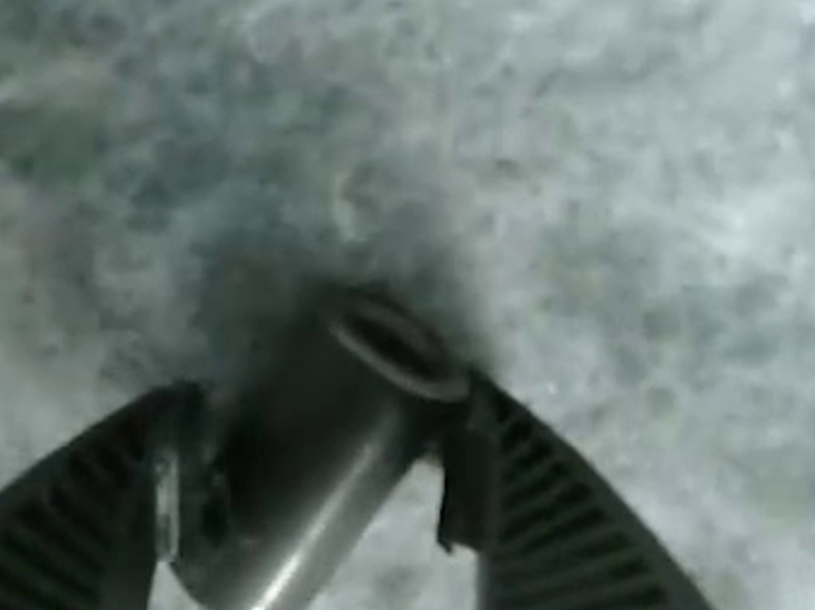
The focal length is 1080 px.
est. length of the short dark grey metal sleeve located at (361, 395) = 37 millimetres.
width across the short dark grey metal sleeve located at (361, 395) = 18 millimetres.
depth to the short dark grey metal sleeve located at (361, 395) = 103 millimetres.
